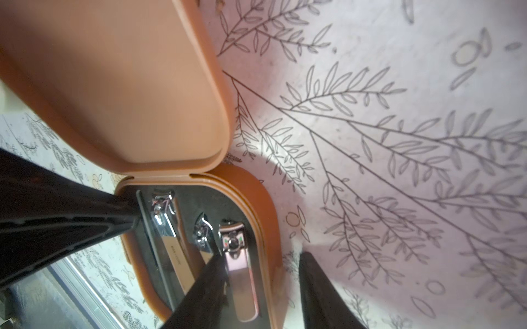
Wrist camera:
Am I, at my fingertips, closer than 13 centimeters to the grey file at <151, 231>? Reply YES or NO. YES.
